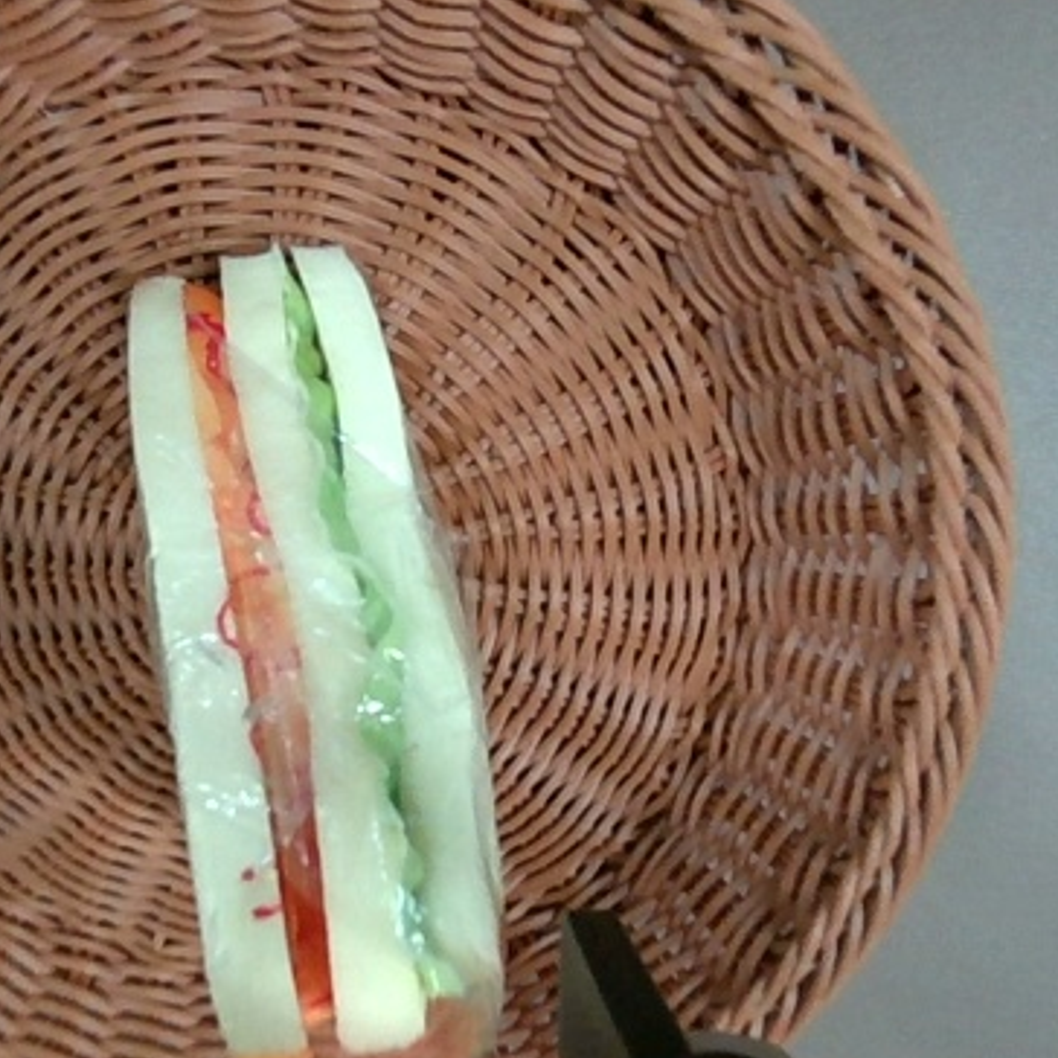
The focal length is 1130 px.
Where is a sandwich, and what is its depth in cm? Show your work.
Location: (315, 655)
Edges: (167, 698), (472, 652)
Apparent span = √((472 - 167)² + (698 - 652)²) = 308 px
True span ≈ 5.0 cm
Distance = focal length · true span / apparent span = 1130 · 5.0 / 308 = 18.3 cm
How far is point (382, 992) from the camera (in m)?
0.166
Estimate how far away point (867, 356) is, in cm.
21.4
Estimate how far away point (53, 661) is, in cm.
26.8
